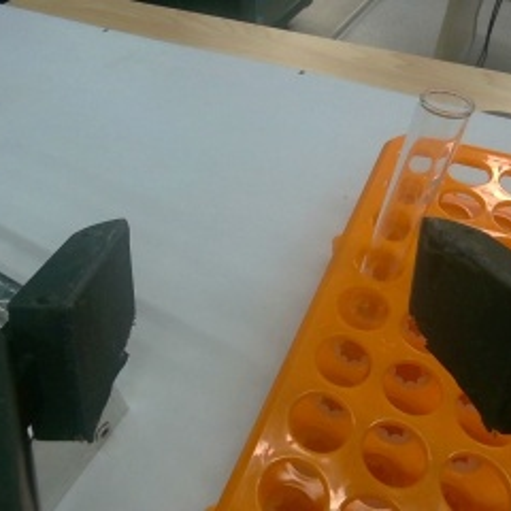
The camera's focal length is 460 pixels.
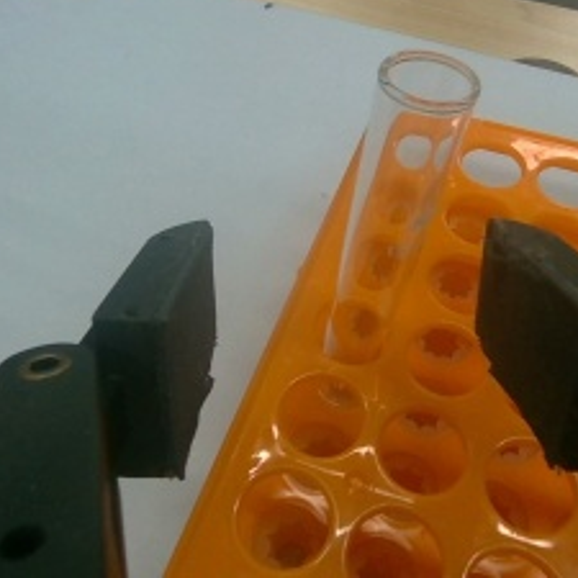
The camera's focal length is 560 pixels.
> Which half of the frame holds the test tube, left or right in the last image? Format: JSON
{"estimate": "right"}
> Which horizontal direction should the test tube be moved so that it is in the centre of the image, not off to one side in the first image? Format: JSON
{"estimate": "left"}
